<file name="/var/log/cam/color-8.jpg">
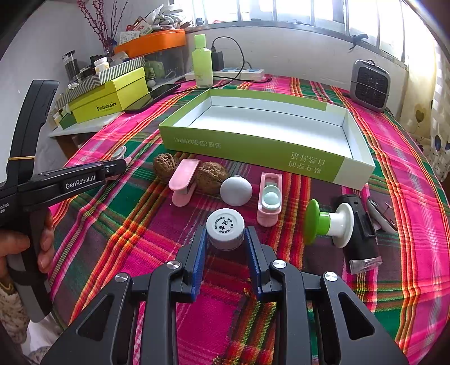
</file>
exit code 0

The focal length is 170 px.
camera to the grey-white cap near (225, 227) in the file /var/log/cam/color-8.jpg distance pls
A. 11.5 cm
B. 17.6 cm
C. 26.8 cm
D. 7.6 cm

A

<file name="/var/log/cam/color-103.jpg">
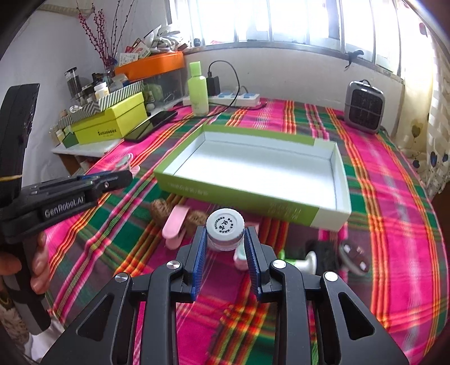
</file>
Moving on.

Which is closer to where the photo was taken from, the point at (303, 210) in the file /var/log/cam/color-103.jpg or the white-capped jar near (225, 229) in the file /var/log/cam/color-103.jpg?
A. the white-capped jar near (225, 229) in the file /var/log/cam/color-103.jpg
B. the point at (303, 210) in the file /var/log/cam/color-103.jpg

A

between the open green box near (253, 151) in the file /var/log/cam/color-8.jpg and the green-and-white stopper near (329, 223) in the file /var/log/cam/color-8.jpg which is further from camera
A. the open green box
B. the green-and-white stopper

A

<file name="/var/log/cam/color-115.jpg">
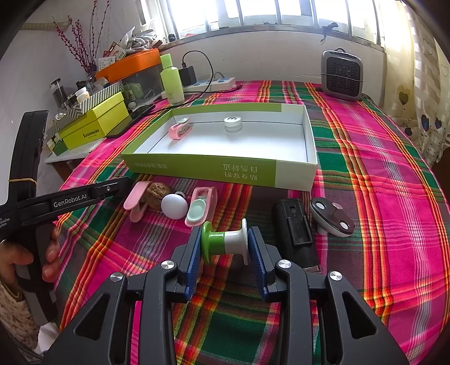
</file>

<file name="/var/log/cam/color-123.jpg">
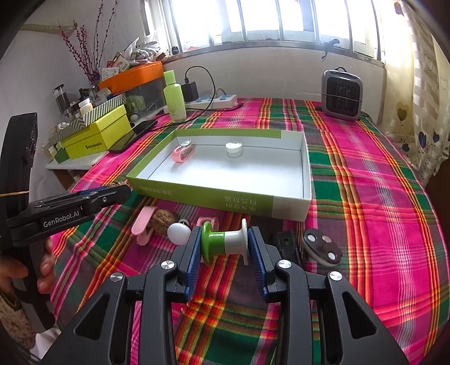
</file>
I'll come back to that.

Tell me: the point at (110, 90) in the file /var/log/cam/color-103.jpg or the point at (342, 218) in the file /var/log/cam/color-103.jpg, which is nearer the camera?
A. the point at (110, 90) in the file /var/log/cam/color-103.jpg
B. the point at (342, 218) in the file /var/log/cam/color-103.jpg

B

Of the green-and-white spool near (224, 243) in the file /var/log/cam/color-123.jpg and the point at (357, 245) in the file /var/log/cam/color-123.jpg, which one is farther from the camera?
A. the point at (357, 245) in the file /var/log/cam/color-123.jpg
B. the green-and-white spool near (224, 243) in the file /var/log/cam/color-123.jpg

A

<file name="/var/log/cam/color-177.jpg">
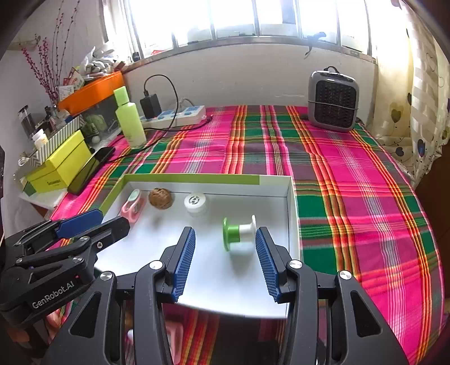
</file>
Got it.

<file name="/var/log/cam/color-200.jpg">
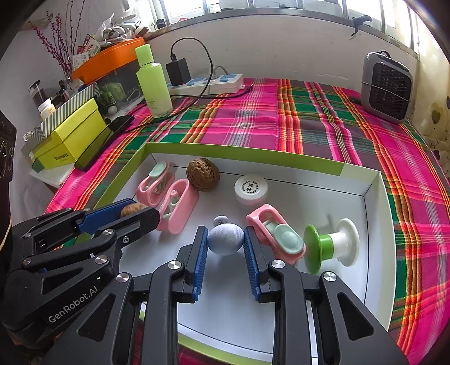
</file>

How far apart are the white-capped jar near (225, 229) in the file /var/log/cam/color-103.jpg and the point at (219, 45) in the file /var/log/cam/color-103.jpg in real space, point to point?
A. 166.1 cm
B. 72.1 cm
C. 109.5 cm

B

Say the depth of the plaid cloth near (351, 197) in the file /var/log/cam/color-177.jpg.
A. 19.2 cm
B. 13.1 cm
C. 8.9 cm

A

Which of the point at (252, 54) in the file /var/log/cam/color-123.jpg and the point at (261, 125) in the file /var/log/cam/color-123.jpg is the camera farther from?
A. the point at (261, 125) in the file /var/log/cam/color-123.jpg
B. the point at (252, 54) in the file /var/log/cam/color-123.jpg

B

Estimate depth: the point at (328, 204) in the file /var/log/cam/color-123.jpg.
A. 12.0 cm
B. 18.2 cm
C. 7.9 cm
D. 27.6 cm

B

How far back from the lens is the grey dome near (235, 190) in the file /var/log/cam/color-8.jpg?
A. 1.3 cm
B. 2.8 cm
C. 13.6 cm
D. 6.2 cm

C

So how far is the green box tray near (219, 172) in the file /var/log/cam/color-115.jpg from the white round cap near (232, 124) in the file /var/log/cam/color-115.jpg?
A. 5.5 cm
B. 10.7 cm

B

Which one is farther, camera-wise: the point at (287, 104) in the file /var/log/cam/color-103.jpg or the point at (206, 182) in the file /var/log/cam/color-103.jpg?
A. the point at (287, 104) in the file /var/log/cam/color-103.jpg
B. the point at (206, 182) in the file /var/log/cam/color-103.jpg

A

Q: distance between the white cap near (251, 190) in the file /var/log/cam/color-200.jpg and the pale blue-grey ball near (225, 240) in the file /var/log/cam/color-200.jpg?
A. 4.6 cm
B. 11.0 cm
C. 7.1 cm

A

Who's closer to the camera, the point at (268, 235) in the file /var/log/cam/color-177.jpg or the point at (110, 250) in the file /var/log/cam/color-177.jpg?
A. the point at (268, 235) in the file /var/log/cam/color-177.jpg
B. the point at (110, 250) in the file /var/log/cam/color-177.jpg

A

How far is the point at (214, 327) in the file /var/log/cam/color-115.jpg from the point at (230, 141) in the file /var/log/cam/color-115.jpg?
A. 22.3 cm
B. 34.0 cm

A

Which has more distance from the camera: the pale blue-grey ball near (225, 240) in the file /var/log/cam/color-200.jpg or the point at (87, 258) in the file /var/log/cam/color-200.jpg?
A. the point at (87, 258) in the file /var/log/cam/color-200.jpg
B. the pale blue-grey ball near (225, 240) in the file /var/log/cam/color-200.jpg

B

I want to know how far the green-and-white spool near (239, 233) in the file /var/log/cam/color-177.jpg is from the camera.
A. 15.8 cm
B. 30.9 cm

A

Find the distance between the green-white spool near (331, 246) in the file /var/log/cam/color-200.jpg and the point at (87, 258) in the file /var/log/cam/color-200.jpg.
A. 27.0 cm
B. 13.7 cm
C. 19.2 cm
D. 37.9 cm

B

